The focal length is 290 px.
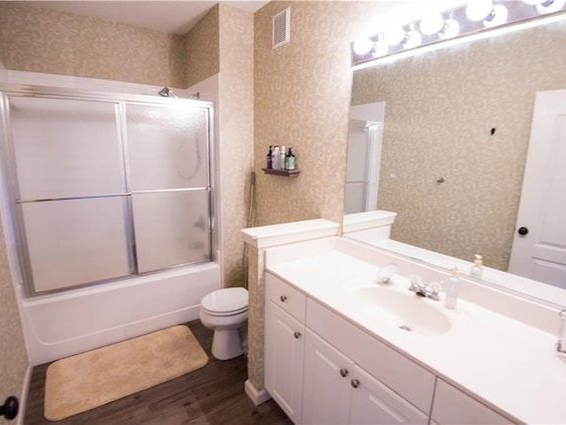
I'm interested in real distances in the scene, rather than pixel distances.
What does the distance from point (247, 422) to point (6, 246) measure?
69.8 inches

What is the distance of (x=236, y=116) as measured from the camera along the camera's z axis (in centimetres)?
251

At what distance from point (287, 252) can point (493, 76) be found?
1.23 m

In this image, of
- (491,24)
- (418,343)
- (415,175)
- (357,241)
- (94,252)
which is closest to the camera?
(418,343)

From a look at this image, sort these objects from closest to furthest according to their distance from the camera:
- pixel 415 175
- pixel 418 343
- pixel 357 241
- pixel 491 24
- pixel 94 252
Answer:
pixel 418 343 → pixel 491 24 → pixel 415 175 → pixel 357 241 → pixel 94 252

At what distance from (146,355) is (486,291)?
2.20 m

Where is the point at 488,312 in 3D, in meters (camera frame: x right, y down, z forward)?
(0.83, 0.41, 1.18)

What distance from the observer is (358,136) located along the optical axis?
1.72m

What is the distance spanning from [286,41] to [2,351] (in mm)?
2478

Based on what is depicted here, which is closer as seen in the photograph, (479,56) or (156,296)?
(479,56)

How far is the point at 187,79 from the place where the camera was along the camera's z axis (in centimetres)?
299

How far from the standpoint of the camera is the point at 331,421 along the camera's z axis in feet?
4.14

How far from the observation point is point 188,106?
95.2 inches

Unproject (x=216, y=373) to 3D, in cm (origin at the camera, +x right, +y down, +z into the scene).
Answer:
(-45, 110, 199)

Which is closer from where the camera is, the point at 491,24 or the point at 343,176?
the point at 491,24

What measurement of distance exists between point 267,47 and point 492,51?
1633 millimetres

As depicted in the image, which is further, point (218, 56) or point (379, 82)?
point (218, 56)

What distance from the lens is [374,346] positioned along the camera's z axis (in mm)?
1035

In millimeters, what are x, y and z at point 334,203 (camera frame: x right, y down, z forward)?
(332, -61, 1883)

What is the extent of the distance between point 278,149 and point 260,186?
47cm

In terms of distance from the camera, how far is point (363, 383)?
1.09m

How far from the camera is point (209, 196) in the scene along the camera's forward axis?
2.66 meters

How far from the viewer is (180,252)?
262cm
